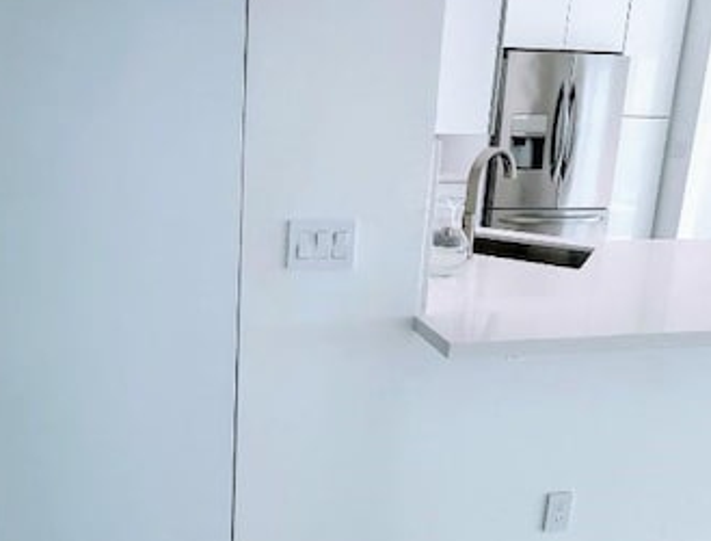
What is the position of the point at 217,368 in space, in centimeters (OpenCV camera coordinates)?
(-34, 24, 161)

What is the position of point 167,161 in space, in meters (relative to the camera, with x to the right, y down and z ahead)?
(-0.42, -0.24, 1.43)

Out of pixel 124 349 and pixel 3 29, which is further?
pixel 124 349

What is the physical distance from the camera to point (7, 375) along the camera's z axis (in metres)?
1.43

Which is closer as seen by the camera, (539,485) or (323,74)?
(323,74)

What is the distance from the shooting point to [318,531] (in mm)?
1829

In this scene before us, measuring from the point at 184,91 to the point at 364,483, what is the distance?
1.10 meters

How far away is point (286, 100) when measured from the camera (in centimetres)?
148

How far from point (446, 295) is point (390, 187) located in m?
0.40

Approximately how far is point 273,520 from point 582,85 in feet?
11.3

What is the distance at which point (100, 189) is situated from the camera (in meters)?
1.39

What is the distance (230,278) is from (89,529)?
72cm

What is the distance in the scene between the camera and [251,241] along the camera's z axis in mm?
1547

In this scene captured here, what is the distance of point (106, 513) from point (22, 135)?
0.94 meters

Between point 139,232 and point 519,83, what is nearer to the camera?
point 139,232

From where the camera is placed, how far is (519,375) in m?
1.91

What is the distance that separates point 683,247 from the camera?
2.60 metres

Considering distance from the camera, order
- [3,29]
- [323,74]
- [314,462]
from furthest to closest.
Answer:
[314,462] → [323,74] → [3,29]

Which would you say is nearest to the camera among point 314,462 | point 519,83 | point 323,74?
point 323,74

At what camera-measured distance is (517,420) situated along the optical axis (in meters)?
1.94

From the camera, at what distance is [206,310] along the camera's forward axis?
1554 millimetres

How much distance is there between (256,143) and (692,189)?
180 inches

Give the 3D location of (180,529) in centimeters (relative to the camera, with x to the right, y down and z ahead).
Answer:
(-45, 65, 169)
